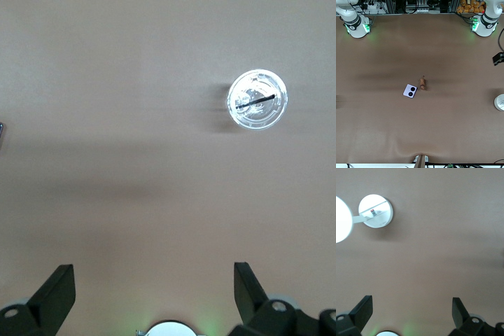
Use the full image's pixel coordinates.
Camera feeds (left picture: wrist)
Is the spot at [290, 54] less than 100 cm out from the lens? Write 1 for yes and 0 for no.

1

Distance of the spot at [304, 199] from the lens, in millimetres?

618

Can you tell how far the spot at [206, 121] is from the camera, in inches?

23.3

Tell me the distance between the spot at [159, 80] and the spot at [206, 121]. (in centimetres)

13.3

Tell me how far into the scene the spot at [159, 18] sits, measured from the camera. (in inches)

21.7

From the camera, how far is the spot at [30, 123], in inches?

24.1

